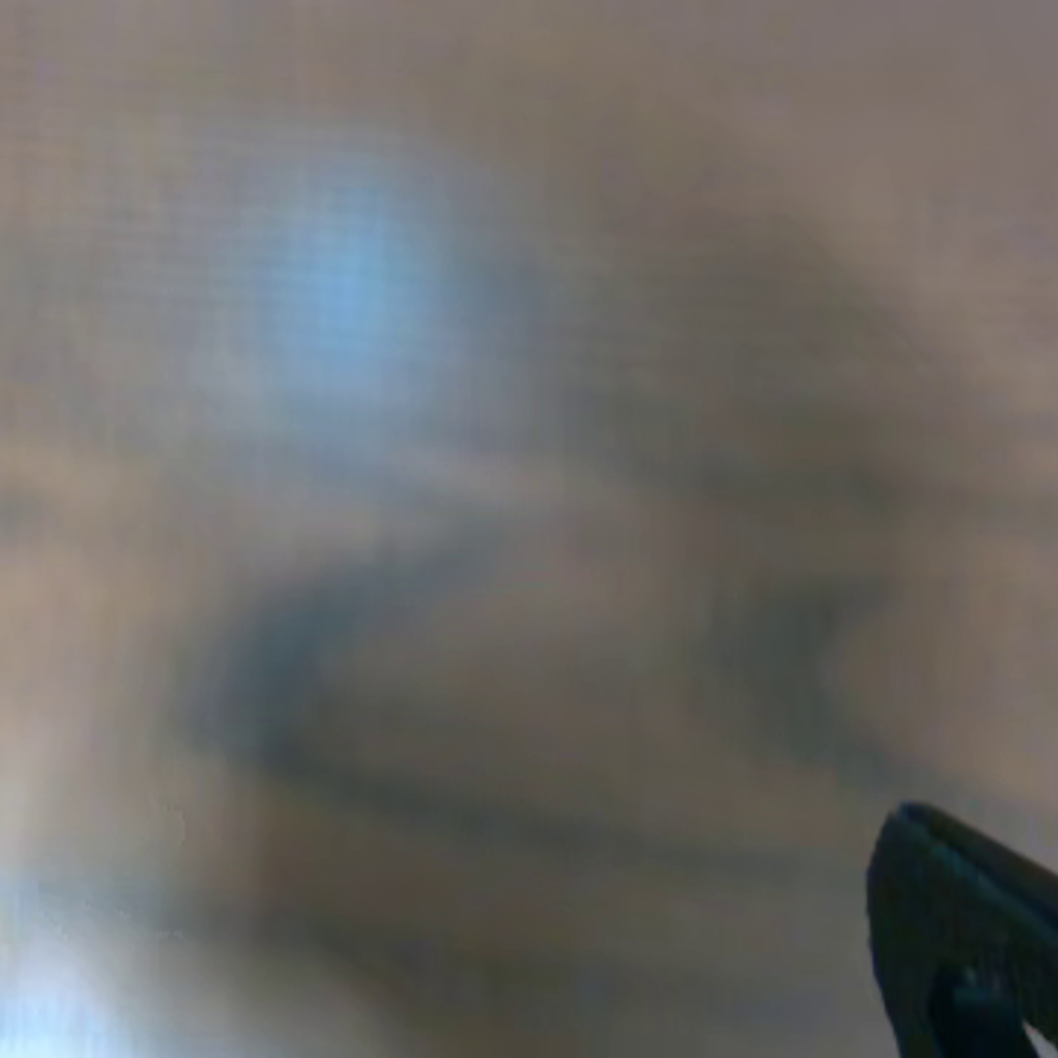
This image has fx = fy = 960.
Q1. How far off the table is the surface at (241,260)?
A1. 0.0 centimeters

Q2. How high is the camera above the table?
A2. 16.6 centimeters

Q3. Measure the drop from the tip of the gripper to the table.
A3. 6.6 centimeters

